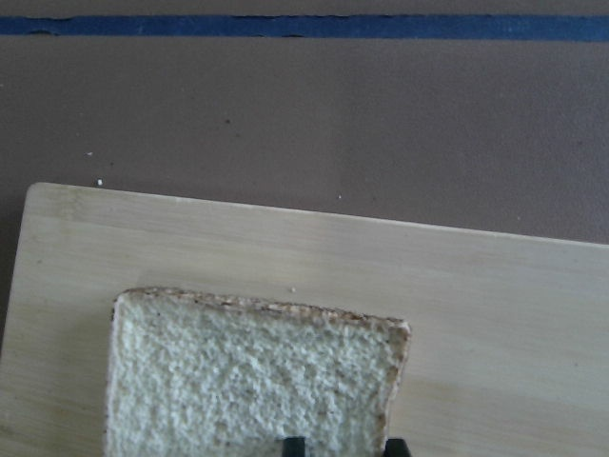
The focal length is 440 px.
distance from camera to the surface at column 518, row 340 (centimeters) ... 15
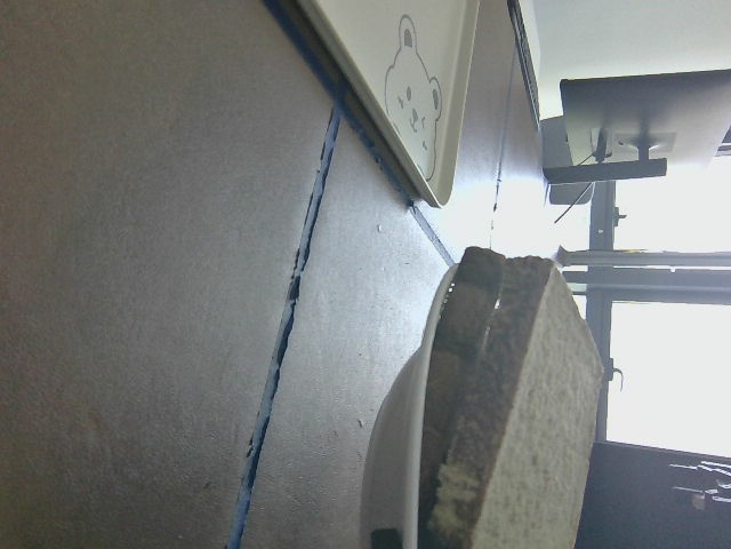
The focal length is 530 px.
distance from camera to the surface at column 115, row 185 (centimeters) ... 17
